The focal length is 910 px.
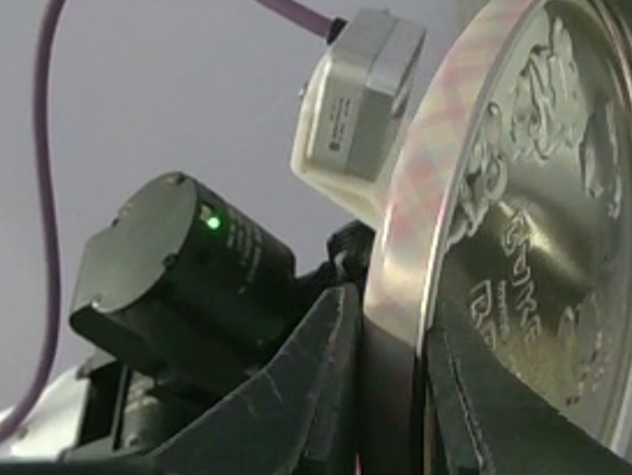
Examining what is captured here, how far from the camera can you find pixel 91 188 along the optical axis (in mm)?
881

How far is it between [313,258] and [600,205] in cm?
72.2

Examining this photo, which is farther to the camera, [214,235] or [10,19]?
[10,19]

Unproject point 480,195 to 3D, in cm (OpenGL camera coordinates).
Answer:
(3.1, 0.8, -17.1)

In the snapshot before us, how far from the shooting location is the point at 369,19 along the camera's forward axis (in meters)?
0.28

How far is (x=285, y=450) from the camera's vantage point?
0.08 metres

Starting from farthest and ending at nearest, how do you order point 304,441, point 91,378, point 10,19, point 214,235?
1. point 10,19
2. point 91,378
3. point 214,235
4. point 304,441

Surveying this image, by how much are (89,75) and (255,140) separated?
0.17 meters

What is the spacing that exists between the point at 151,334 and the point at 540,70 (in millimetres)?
175

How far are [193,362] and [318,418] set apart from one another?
0.766 ft

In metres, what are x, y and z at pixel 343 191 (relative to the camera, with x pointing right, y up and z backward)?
(0.009, 0.014, -0.284)

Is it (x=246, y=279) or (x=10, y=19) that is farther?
(x=10, y=19)

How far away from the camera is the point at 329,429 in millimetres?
92

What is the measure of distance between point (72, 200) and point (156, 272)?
612mm

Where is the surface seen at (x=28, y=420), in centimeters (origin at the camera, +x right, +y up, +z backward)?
(-13.1, -8.4, -43.4)

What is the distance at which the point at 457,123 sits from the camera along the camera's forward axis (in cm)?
12.8

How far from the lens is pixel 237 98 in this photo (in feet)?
2.89

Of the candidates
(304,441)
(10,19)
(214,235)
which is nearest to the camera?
(304,441)

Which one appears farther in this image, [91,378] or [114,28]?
[114,28]

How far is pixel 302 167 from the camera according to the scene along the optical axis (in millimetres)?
283

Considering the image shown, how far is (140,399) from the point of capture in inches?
14.80

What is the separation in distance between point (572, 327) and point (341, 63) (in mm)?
108

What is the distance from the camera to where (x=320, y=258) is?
0.92 metres
